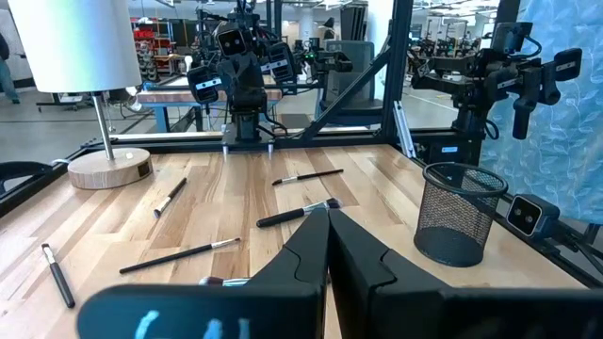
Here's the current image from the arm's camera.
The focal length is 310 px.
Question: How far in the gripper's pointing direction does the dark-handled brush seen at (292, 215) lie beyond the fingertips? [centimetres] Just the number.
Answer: 30.4

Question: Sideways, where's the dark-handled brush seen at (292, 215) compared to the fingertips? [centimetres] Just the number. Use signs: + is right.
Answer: -2.8

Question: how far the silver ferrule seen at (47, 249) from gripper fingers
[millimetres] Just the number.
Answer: 427

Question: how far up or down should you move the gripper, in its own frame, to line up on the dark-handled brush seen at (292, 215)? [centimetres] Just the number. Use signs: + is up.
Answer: -15.7

